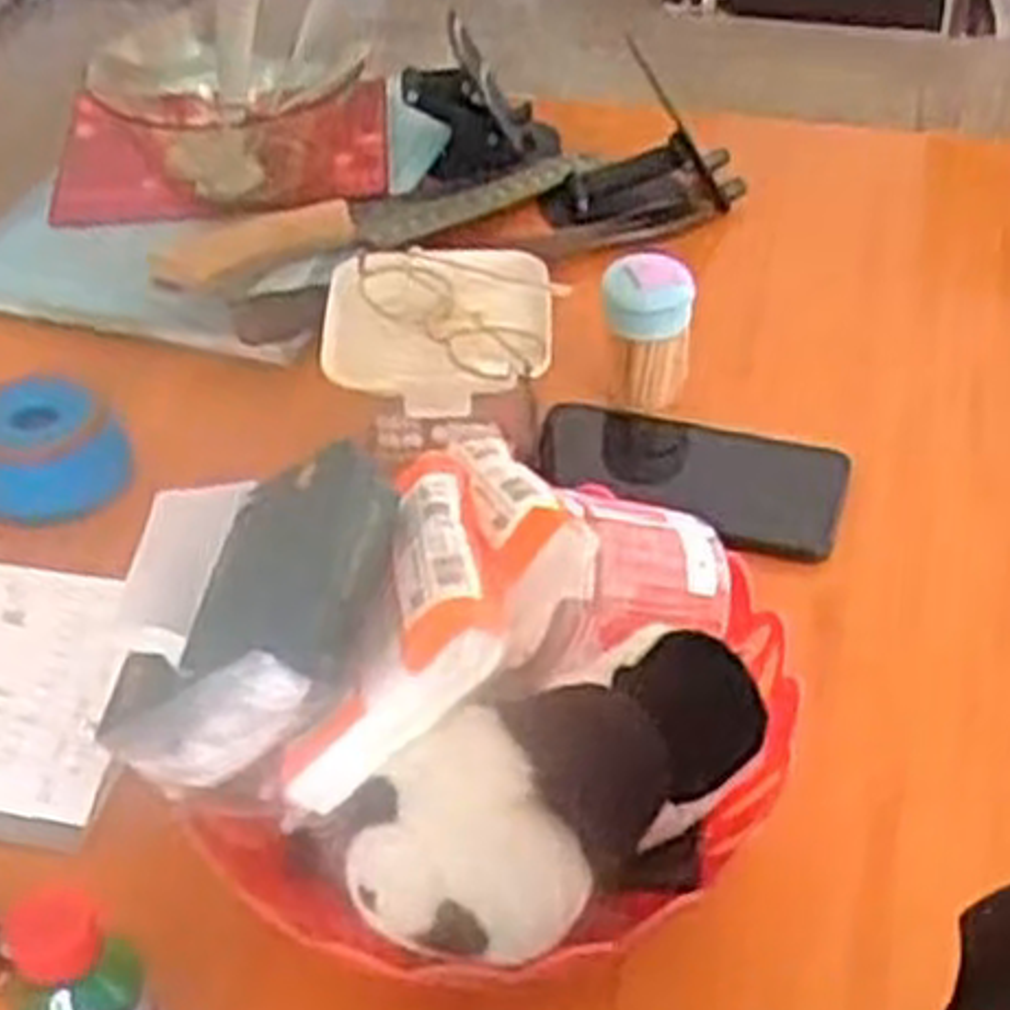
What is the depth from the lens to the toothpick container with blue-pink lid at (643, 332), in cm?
84.4
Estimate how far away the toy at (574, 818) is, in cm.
56.9
